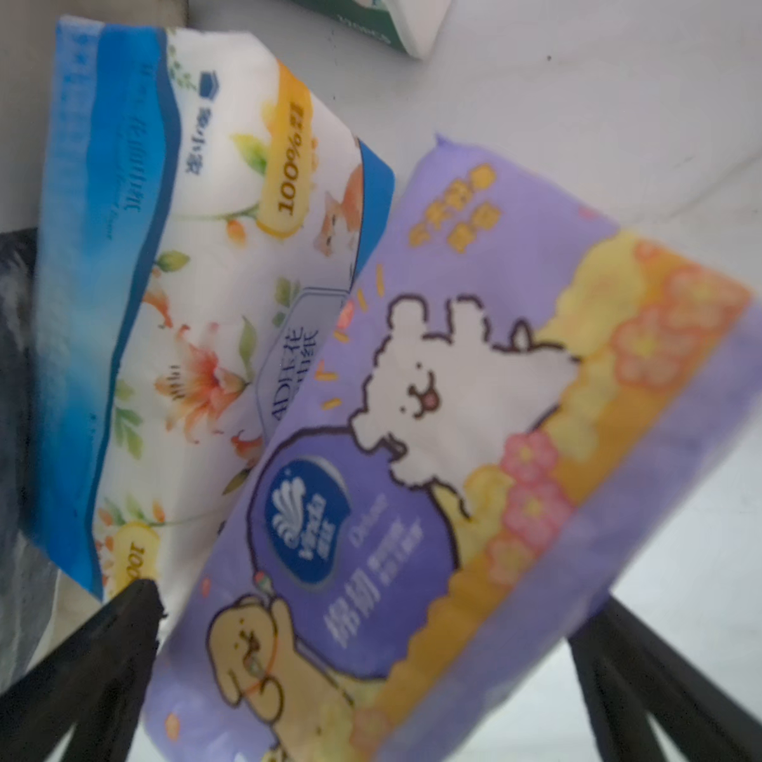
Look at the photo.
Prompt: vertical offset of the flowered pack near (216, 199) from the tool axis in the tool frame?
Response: 77 millimetres up

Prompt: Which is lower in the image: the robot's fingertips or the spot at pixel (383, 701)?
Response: the spot at pixel (383, 701)

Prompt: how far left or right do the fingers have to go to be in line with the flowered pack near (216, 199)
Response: 32 millimetres to the left

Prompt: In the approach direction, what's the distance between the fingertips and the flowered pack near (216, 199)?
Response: about 34 millimetres

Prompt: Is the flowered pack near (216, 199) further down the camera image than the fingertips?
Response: no

